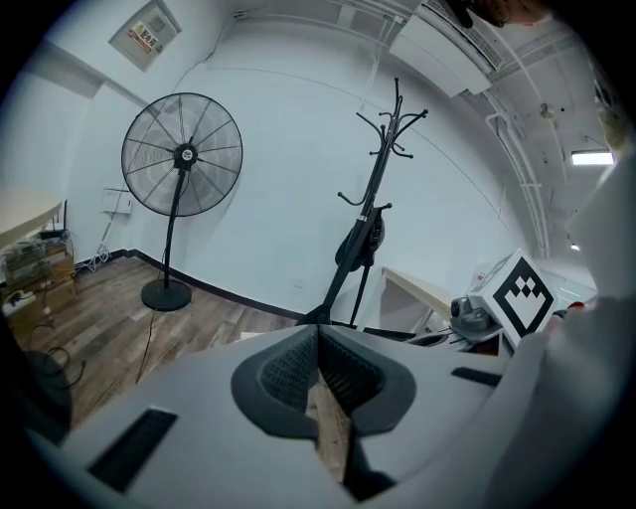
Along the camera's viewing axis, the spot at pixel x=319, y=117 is 1.045 meters out.
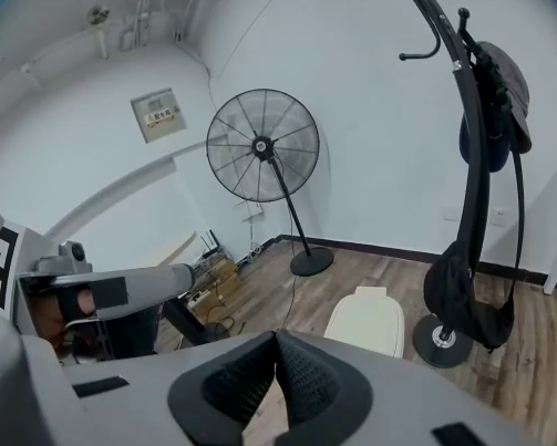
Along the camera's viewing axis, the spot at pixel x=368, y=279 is 1.061 meters out.
